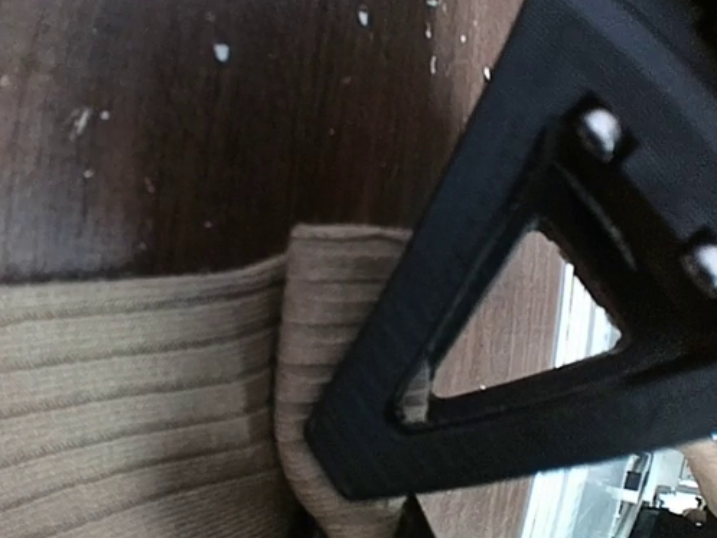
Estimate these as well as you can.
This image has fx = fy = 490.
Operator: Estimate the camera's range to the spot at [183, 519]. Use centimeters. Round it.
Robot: Its depth is about 7 cm.
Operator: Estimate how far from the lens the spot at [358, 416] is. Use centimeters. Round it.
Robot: The camera is 8 cm from the spot at [358, 416].
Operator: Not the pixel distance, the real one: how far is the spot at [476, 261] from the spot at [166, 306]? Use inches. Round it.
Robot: About 2 in apart.
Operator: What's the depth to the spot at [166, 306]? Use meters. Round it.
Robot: It's about 0.07 m away.
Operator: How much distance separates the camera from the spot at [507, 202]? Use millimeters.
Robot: Depth: 65 mm.
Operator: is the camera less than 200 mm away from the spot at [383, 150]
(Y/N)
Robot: Y.
